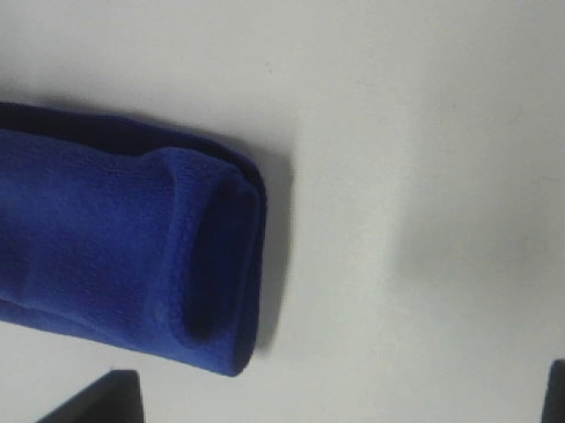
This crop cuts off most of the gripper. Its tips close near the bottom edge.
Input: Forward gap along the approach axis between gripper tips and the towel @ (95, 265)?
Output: 84 millimeters ahead.
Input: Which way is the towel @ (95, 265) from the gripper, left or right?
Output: Left, judging by the image.
